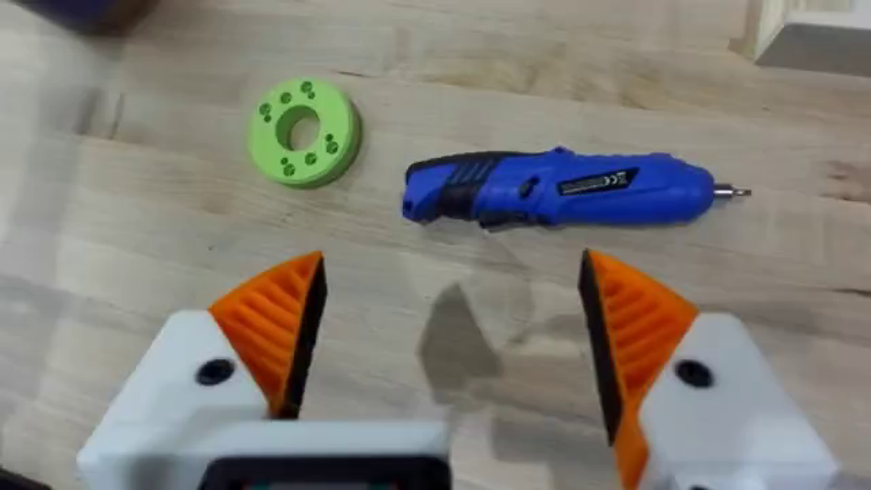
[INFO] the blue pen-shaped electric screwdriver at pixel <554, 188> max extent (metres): 0.22
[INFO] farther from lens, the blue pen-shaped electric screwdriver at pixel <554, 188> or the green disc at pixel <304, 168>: green disc
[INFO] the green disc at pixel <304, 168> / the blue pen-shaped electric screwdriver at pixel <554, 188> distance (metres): 0.19
